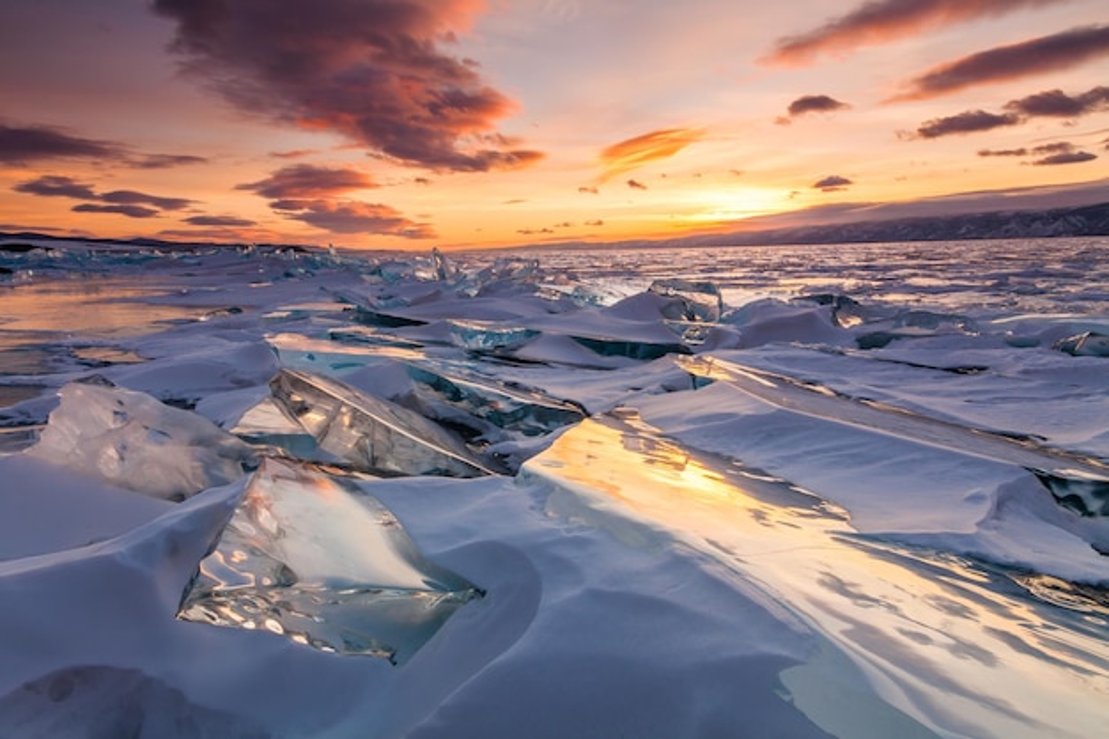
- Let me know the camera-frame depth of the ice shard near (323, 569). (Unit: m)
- Approximately 1.51 metres
